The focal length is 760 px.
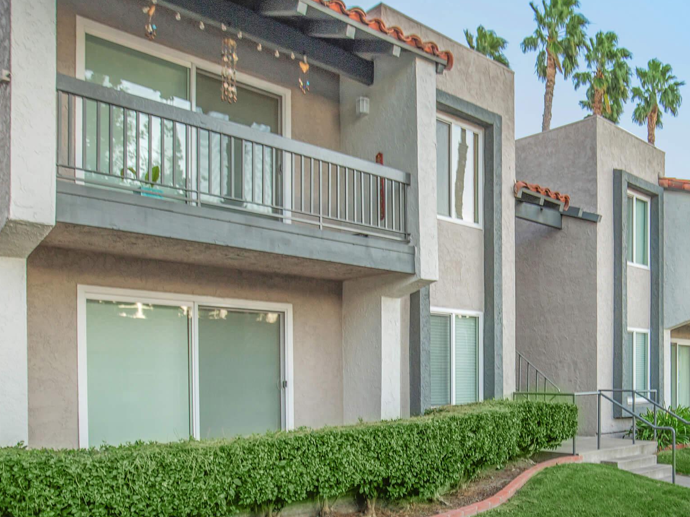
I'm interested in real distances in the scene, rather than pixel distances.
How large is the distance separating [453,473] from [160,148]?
5156 millimetres

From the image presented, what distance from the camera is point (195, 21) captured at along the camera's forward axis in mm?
9675

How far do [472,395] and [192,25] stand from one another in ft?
23.5

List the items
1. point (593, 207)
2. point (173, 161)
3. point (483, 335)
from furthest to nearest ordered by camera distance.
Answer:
1. point (593, 207)
2. point (483, 335)
3. point (173, 161)

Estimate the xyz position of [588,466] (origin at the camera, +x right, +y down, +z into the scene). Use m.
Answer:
(3.52, 3.02, 10.85)

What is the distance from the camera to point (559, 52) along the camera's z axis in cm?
3163

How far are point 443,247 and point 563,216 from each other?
4.51m

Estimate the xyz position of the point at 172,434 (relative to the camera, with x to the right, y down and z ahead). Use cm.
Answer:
(-203, 209, 925)

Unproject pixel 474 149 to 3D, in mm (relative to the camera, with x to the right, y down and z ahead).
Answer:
(2235, -1876, 13013)

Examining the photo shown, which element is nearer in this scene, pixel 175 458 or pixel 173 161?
pixel 175 458

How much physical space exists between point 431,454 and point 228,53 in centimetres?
557

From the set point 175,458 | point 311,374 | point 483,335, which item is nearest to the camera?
point 175,458

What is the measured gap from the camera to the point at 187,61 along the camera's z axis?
967 centimetres

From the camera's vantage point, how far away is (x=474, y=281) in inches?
502

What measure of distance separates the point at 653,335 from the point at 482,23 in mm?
19238

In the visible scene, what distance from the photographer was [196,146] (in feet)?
27.9

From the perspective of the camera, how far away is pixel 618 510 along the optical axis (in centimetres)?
898

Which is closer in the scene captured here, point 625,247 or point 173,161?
point 173,161

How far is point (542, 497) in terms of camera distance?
9.24 meters

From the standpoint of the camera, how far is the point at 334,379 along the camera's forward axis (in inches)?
435

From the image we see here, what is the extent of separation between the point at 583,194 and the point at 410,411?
6.91 m

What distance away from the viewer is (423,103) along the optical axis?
10653mm

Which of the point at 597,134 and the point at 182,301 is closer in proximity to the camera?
the point at 182,301
